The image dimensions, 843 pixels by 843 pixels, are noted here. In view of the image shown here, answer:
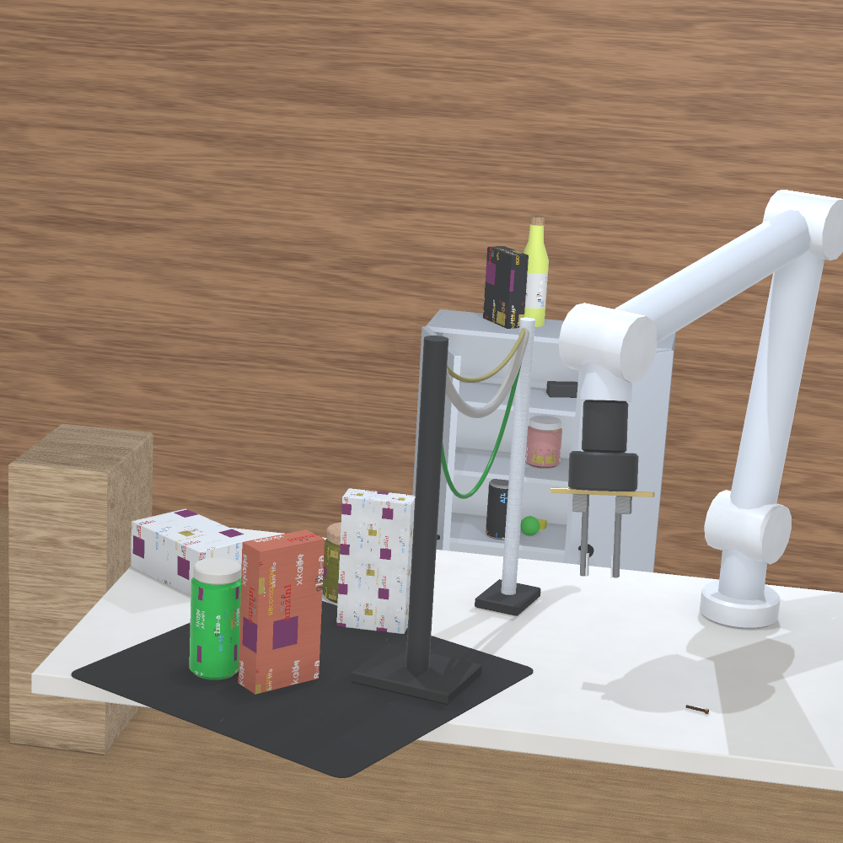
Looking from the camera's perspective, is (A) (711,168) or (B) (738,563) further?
(A) (711,168)

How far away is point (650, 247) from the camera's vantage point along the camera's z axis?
15.023 feet

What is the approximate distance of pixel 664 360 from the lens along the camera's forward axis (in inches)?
152.46

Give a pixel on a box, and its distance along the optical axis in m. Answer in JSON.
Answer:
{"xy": [281, 610], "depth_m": 2.267}

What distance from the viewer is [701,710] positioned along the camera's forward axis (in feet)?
7.534

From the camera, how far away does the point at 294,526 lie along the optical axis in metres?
4.936

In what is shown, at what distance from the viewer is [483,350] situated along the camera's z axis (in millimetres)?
4141

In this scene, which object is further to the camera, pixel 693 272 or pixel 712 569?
pixel 712 569

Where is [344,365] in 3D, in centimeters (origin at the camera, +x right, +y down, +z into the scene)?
(-19.5, -14.1, 479.7)

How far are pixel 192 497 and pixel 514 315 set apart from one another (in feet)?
4.352

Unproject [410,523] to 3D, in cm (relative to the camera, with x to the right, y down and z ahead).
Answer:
(-1.5, 13.1, 244.1)

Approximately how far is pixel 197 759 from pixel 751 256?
5.825 feet

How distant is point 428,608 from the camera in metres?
2.308

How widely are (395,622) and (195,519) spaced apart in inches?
14.34

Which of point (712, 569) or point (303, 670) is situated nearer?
point (303, 670)

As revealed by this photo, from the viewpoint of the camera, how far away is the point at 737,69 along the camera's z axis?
443.4 centimetres

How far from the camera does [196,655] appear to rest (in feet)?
7.552

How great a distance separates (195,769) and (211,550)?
1.225 m
